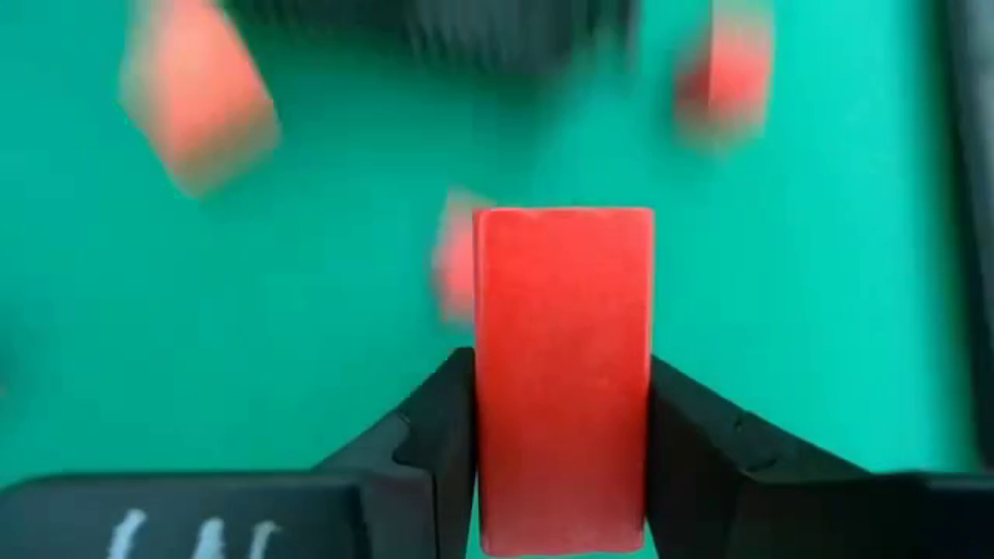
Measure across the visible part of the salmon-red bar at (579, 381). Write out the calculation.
True size ~ 2.9 cm
Opposite edges: (477, 381), (648, 381)
Size in the image = 648 - 477 = 171 px
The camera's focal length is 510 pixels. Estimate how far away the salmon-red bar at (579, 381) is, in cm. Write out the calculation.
Distance = focal length * true size / size in the image = 510 * 2.9 / 171 = 8.6 cm
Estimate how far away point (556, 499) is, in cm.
8.4
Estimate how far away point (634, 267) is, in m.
0.08
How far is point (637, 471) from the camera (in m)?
0.08
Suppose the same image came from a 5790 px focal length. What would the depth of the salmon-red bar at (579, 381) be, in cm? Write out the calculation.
Distance = focal length * true size / size in the image = 5790 * 2.9 / 171 = 98.2 cm
